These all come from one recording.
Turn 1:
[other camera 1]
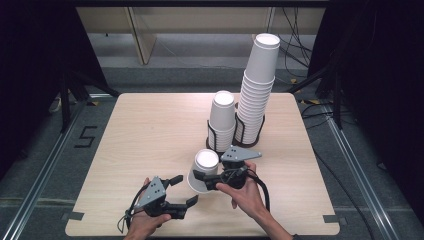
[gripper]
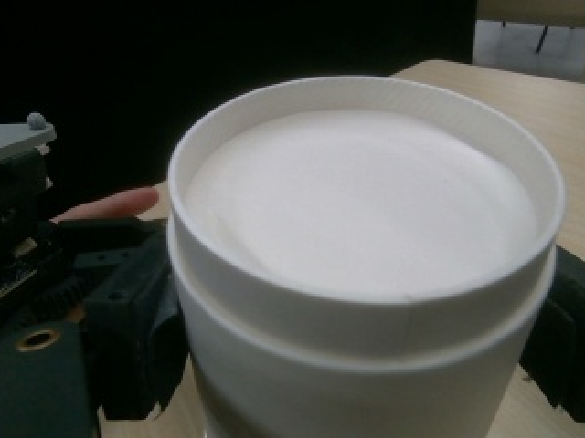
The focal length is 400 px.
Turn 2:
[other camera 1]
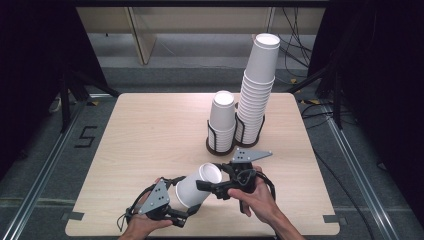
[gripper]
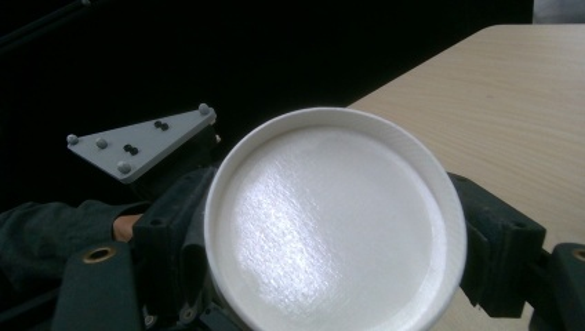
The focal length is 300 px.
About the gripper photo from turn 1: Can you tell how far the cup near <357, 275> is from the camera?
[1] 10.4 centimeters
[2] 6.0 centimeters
2
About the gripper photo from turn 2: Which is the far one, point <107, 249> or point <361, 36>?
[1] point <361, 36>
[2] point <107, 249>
1
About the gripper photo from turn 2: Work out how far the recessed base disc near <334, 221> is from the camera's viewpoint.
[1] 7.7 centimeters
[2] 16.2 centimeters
1
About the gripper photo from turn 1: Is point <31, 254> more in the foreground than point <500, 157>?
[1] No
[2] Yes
1
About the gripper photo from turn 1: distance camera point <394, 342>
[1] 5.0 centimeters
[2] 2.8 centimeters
1
